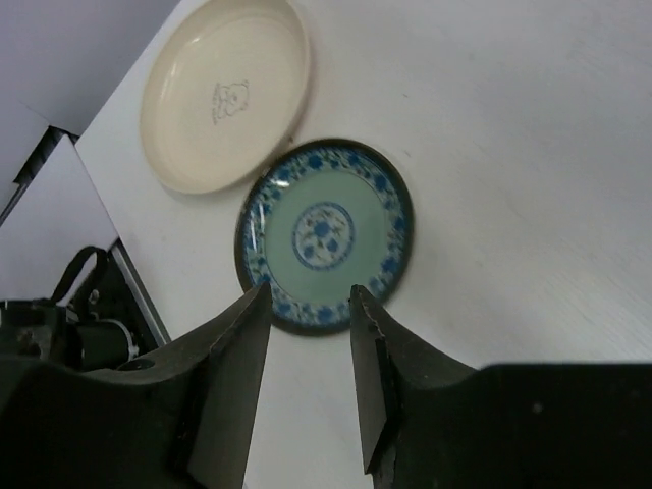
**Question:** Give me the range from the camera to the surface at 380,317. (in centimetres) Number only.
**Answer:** 10.9

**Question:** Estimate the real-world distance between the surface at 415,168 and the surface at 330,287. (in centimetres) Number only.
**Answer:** 10.7

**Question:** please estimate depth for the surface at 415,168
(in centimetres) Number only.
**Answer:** 28.7

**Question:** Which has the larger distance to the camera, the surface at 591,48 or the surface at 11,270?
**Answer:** surface at 11,270

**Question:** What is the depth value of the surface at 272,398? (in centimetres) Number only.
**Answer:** 31.1

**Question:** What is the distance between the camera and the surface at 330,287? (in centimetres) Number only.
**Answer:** 29.9

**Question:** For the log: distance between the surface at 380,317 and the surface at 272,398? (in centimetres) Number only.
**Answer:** 23.1

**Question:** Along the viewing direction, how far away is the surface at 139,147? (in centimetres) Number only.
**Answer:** 43.7

